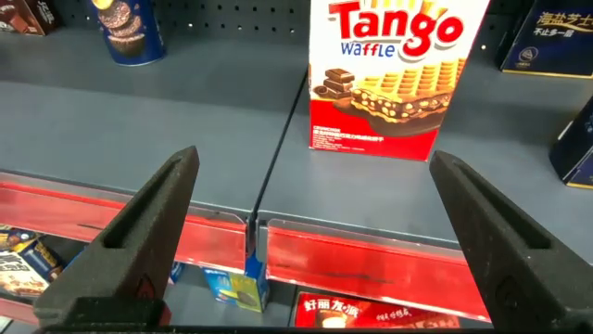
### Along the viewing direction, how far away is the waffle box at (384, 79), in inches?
8.2

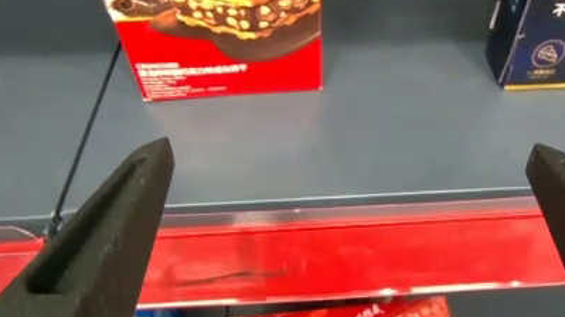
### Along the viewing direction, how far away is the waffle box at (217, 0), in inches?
8.6

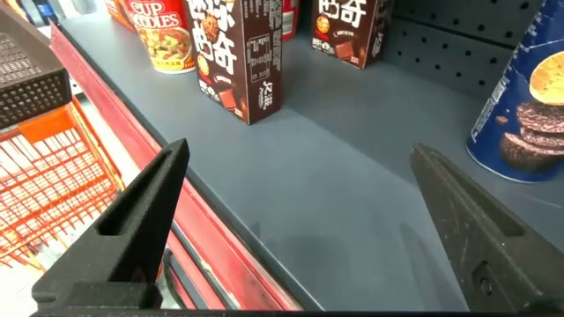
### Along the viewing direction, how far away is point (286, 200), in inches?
8.7

